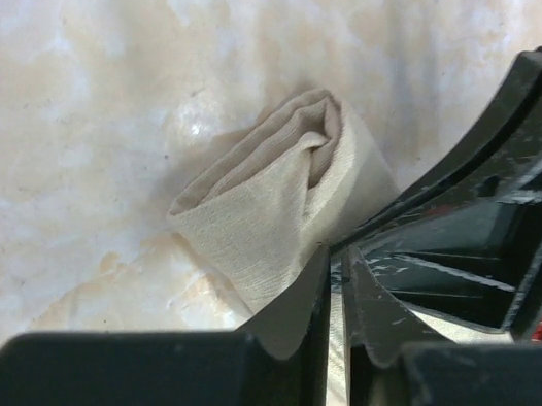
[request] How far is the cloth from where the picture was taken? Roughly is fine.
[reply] approximately 162 mm
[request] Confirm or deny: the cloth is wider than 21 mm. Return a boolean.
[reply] true
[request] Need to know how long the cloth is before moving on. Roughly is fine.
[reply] approximately 81 mm
